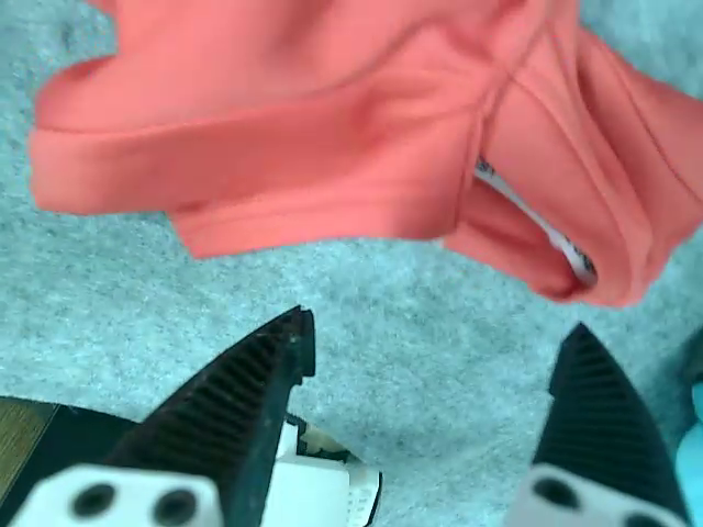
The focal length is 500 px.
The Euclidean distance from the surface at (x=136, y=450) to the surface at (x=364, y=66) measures 10.5cm.
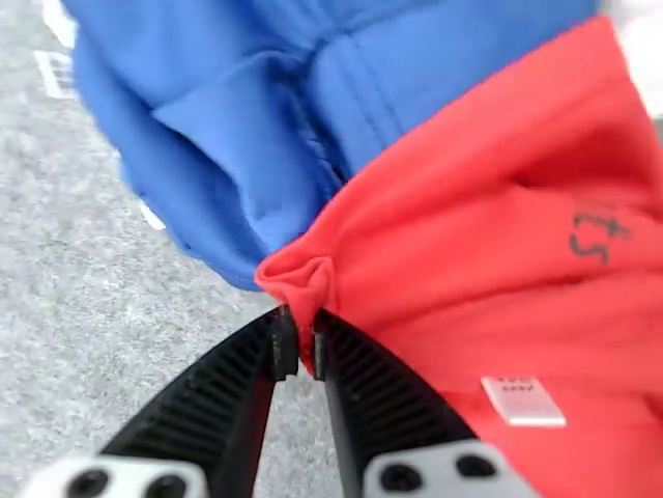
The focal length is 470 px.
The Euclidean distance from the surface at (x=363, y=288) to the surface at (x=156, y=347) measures 9.7cm.
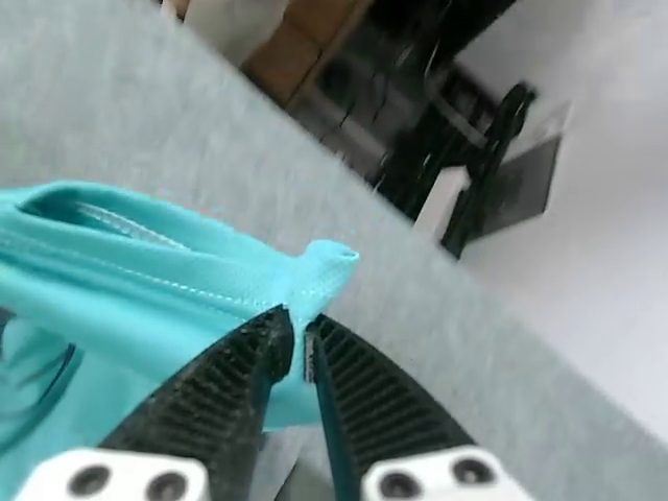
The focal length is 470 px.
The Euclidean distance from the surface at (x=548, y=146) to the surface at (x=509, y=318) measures 69.9cm.
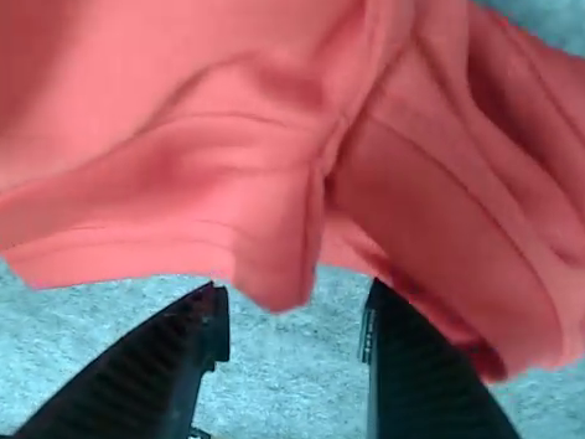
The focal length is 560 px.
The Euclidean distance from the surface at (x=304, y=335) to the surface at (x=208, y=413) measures 7.5cm.
